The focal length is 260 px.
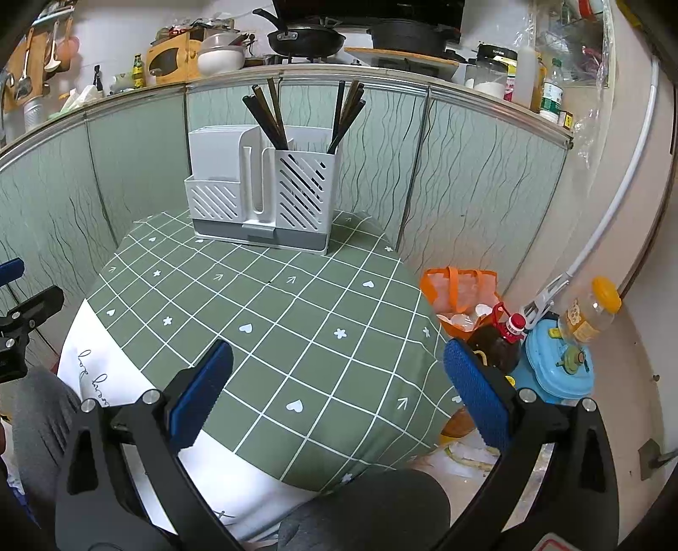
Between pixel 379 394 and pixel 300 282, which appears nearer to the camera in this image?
pixel 379 394

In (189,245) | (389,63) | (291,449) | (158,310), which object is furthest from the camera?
(389,63)

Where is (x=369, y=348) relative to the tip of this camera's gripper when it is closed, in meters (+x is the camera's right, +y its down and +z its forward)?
(0.036, 0.051, 0.156)

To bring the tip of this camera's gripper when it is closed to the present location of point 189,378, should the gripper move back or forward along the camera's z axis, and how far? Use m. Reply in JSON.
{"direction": "back", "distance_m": 0.052}

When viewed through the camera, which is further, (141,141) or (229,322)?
(141,141)

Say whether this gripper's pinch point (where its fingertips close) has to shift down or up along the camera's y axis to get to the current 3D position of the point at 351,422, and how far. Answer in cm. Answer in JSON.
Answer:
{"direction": "down", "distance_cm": 10.7}

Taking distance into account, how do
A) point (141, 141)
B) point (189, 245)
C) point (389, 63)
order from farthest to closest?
point (389, 63)
point (141, 141)
point (189, 245)

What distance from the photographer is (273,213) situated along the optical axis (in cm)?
37.6

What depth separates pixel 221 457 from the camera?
173 millimetres

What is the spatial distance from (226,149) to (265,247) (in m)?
0.17

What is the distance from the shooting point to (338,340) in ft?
0.96

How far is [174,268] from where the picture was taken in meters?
0.35

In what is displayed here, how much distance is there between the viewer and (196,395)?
0.07 meters

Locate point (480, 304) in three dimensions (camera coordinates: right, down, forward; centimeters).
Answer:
(42.5, 9.6, 68.4)

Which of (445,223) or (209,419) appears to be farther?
(445,223)

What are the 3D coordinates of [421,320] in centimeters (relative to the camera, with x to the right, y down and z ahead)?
(11.0, 6.3, 32.0)

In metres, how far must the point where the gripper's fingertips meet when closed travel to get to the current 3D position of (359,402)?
0.14

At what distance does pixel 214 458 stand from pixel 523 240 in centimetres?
90.7

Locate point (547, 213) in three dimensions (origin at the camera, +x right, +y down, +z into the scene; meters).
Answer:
(0.643, -0.176, 0.588)

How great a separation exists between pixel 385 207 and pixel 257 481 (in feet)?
2.54

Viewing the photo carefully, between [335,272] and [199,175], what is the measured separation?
0.27 m

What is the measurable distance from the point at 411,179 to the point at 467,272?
323 millimetres

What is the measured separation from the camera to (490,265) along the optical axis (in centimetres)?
76.7

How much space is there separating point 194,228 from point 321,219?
0.23 metres

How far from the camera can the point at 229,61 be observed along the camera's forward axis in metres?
0.66

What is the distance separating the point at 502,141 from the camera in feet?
1.76

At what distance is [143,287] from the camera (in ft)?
1.03
